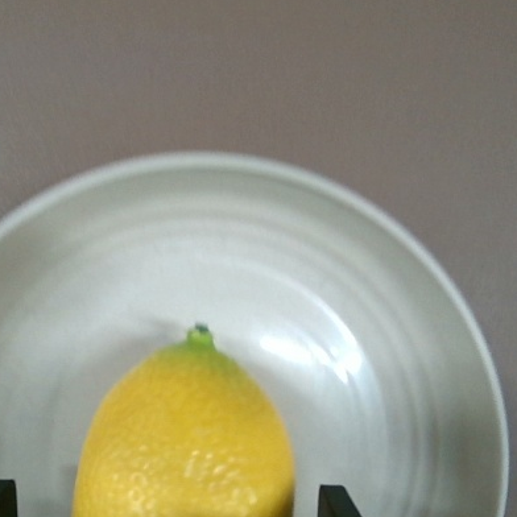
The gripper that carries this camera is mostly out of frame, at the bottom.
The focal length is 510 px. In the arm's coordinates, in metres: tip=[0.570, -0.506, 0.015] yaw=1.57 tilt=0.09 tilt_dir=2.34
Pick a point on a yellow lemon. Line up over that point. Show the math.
Yellow lemon: at (185, 483)
Where the gripper would land: (168, 508)
Gap right in the picture: about 0.005 m
Gap up in the picture: about 0.022 m
Picture right, in the arm's axes = (cos(yaw), sin(yaw)) = (cos(1.57), sin(1.57)) = (0.001, 1.000)
Picture up, in the arm's axes = (-sin(yaw), cos(yaw)) = (-1.000, 0.001)
Move = gap right * picture right + gap up * picture up = 0.005 * (0.001, 1.000) + 0.022 * (-1.000, 0.001) = (-0.022, 0.005) m
New position = tip + move = (0.570, -0.506) + (-0.022, 0.005) = (0.548, -0.501) m
Distance to move = sqrt((-0.022)^2 + 0.005^2) = 0.023 m
Lined up before moving (within 0.02 m)? 0.023 >= 0.02, so no
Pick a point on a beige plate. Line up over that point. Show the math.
Beige plate: at (368, 325)
Where the gripper would land: (168, 508)
Gap right in the picture: about 0.068 m
Gap up in the picture: about 0.058 m
Picture right, in the arm's axes = (cos(yaw), sin(yaw)) = (cos(1.57), sin(1.57)) = (0.001, 1.000)
Picture up, in the arm's axes = (-sin(yaw), cos(yaw)) = (-1.000, 0.001)
Move = gap right * picture right + gap up * picture up = 0.068 * (0.001, 1.000) + 0.058 * (-1.000, 0.001) = (-0.058, 0.068) m
New position = tip + move = (0.570, -0.506) + (-0.058, 0.068) = (0.512, -0.438) m
Distance to move = sqrt((-0.058)^2 + 0.068^2) = 0.089 m
Lined up before moving (within 0.02 m)? 0.089 >= 0.02, so no
